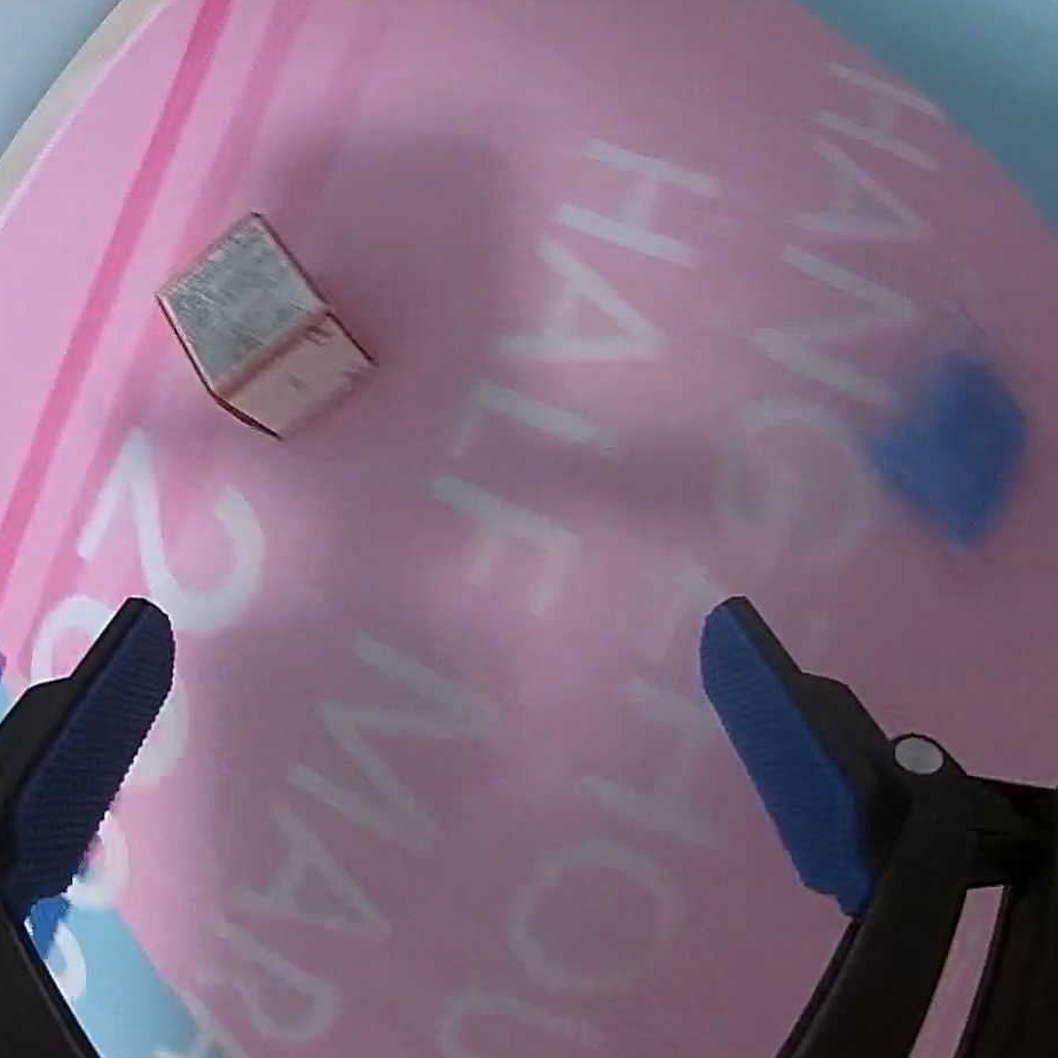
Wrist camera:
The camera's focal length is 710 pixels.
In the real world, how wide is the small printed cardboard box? 3.9 centimeters
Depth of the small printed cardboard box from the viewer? 18.1 centimeters
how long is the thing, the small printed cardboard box 5.8 centimeters
